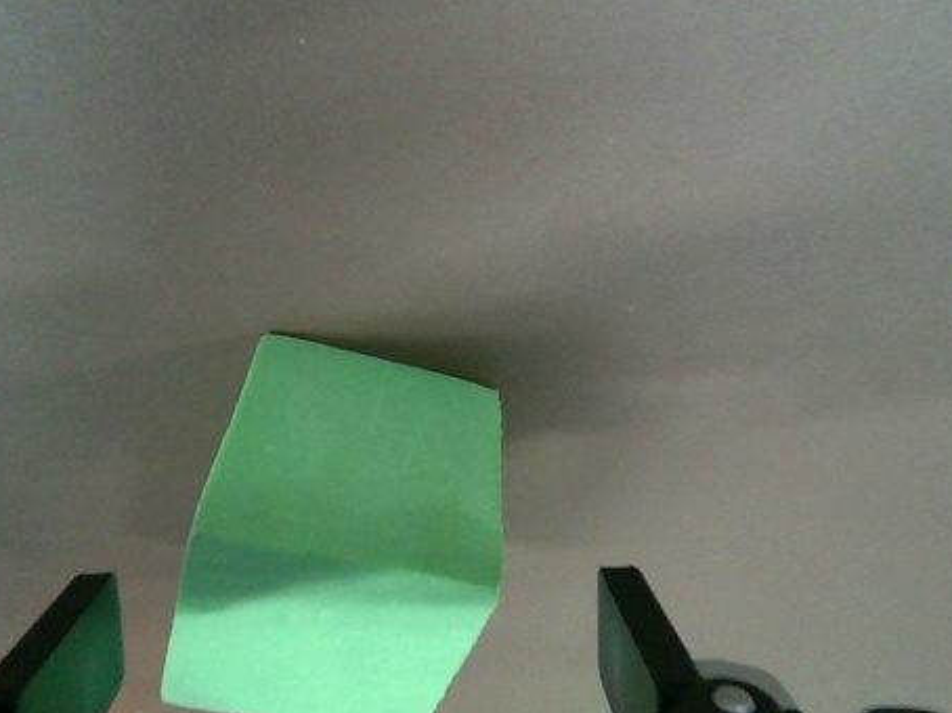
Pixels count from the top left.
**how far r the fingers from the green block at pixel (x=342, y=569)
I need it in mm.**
27

